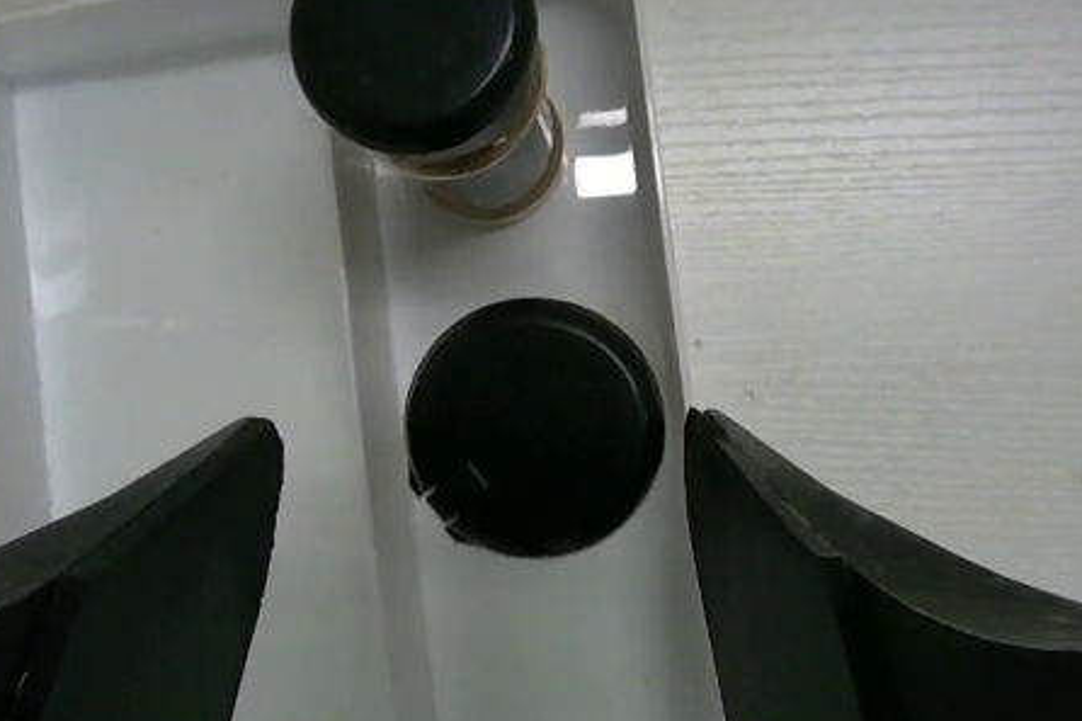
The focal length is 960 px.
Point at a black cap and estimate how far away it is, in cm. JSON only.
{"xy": [416, 10], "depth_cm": 15.2}
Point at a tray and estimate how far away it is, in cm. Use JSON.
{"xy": [173, 260], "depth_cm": 26.3}
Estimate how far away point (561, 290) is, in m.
0.253
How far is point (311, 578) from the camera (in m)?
0.255
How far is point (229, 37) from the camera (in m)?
0.256
